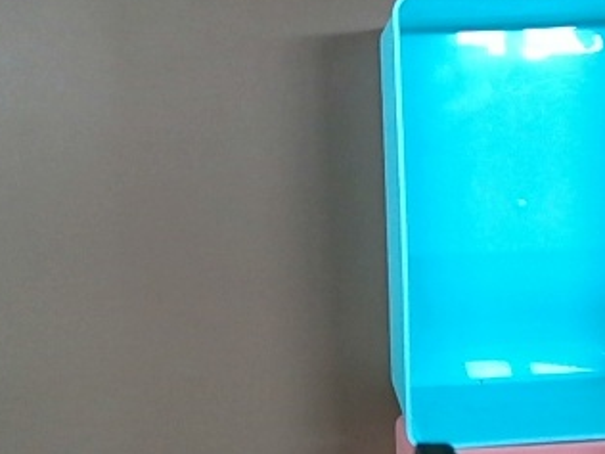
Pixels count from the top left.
Question: Camera distance of the point at (81, 4) in centimetres?
Answer: around 57.8 cm

Question: How far from the camera would you say the point at (561, 31) is in centimetres?
Answer: around 61.2 cm

Question: How much distance separates the camera from the point at (131, 217) in centimetres?
Answer: around 60.0 cm

Question: Now find how far the point at (410, 83) is from the point at (81, 4). (in centimetres)
Answer: around 27.4 cm

Question: Give me the depth of the point at (468, 366). (in centimetres)
Answer: around 63.6 cm

Question: Find the distance between the point at (376, 416) and the camera. (in centimetres)
Answer: around 63.4 cm

